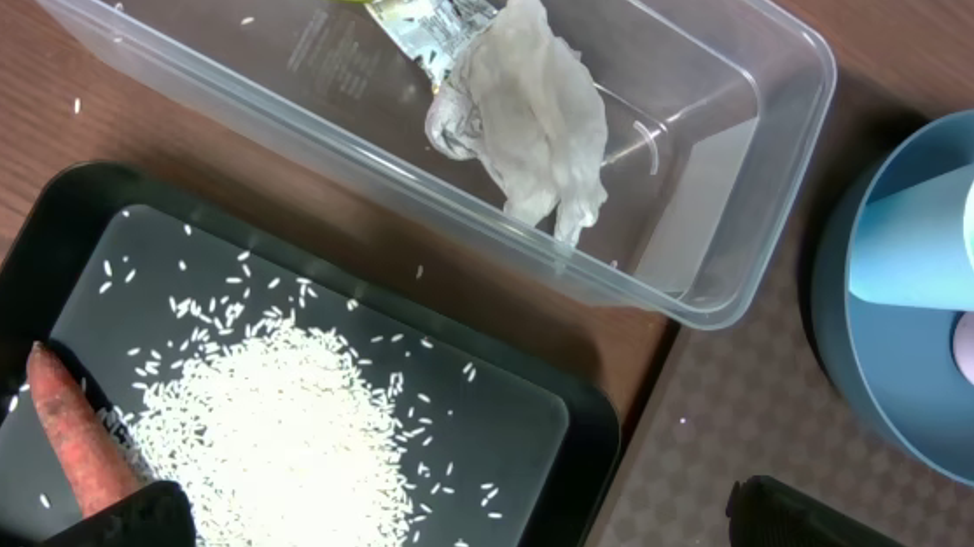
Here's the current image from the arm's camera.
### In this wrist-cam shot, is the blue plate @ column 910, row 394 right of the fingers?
yes

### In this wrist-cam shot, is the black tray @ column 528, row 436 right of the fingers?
yes

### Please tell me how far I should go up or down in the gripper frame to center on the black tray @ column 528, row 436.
11.9 cm down

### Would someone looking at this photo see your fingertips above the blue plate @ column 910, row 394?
no

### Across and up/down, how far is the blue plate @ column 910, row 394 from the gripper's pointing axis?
27.1 cm right and 12.1 cm down

